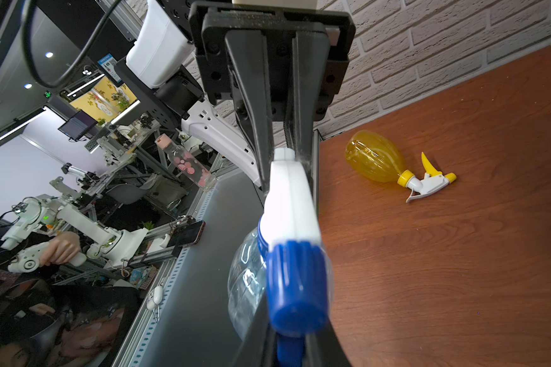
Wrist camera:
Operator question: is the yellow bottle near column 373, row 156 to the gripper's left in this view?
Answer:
Nope
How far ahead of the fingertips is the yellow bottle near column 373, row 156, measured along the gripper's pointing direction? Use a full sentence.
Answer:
Measured along the approach axis, the fingertips are short of the yellow bottle near column 373, row 156 by 35.0 cm.
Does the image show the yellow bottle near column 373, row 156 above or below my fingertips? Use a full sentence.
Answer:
The yellow bottle near column 373, row 156 appears above the fingertips in the image.
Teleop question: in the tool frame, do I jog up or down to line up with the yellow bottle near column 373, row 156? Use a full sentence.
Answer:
For pointing at the yellow bottle near column 373, row 156, the required vertical shift in the end effector's frame is down.
